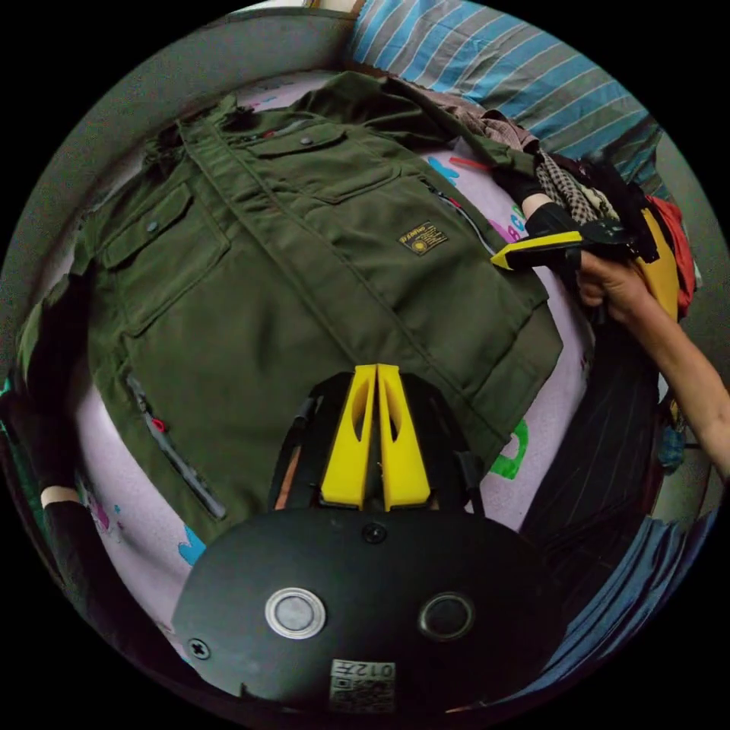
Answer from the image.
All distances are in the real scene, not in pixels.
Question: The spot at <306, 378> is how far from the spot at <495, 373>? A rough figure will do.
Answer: 18 centimetres

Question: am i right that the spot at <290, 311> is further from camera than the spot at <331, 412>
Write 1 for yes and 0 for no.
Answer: 1

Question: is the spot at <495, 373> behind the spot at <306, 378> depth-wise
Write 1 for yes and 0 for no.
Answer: 1

